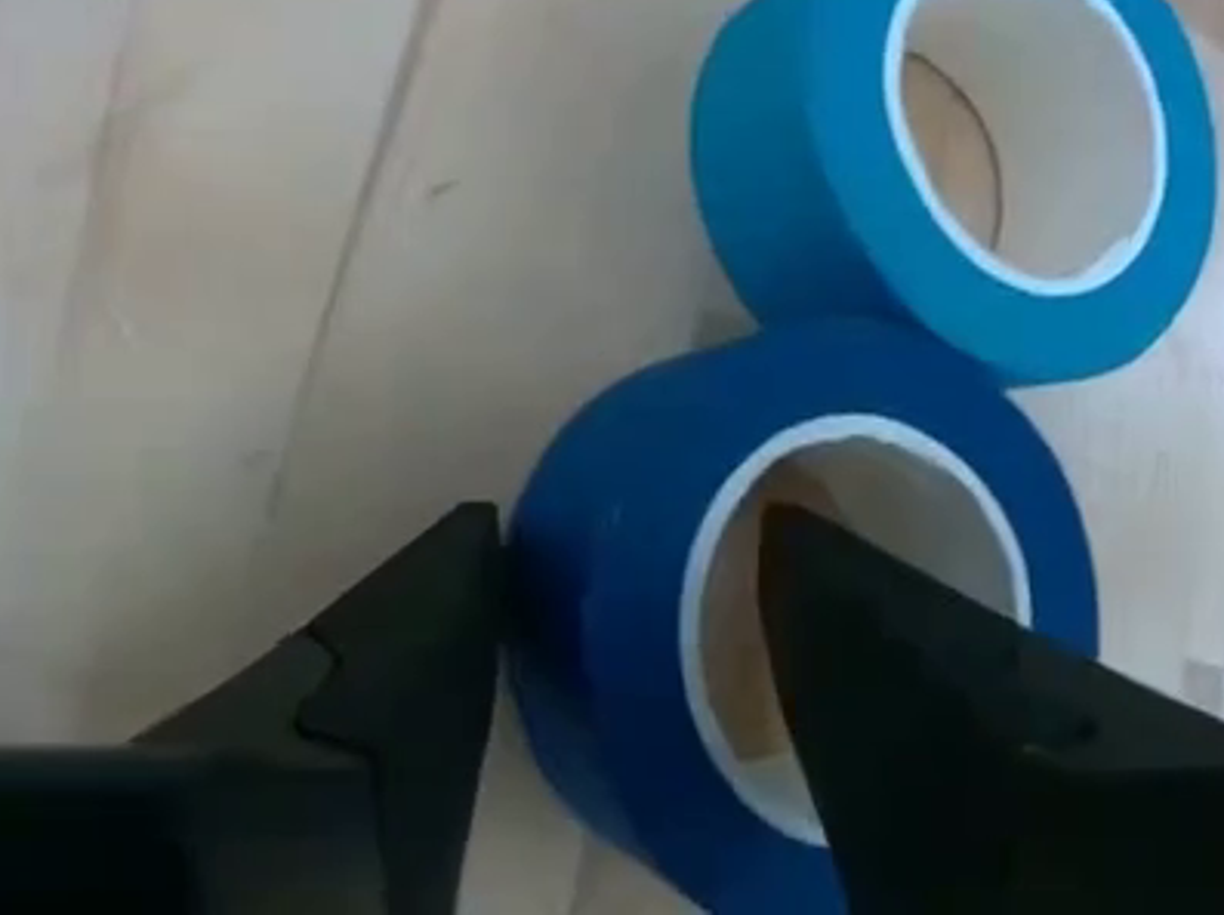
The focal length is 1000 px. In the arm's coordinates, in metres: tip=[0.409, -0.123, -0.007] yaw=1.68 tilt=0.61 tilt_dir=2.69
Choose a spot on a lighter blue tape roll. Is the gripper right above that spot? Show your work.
Lighter blue tape roll: at (969, 115)
Going straight down, the gripper lands at: (634, 544)
Gap right in the picture ≈ 0.053 m
Gap up in the picture ≈ 0.059 m
Picture right, in the arm's axes = (cos(yaw), sin(yaw)) = (cos(1.68), sin(1.68)) = (-0.109, 0.994)
Picture up, in the arm's axes = (-sin(yaw), cos(yaw)) = (-0.994, -0.109)
Move = gap right · picture right + gap up · picture up = 0.053 · (-0.109, 0.994) + 0.059 · (-0.994, -0.109) = (-0.064, 0.046) m
New position = tip + move = (0.409, -0.123) + (-0.064, 0.046) = (0.345, -0.077) m
Distance to move = √((-0.064)² + 0.046²) = 0.079 m
Lined up (within 0.02 m)? 0.079 ≥ 0.02, so no
